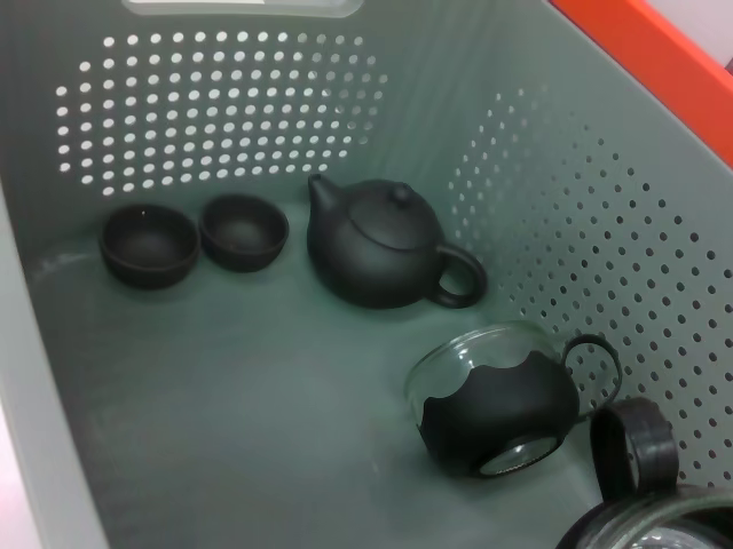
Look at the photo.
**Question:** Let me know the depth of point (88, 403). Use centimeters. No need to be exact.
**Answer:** Somewhere near 31 centimeters.

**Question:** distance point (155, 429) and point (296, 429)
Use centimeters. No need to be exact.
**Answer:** Best guess: 6 centimeters.

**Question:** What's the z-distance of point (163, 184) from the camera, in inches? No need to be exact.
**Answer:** Approximately 14 inches.

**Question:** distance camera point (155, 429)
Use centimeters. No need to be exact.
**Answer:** I'd say 32 centimeters.

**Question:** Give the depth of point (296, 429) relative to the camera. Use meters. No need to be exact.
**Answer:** Close to 0.33 meters.

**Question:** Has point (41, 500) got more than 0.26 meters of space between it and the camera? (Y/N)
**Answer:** N

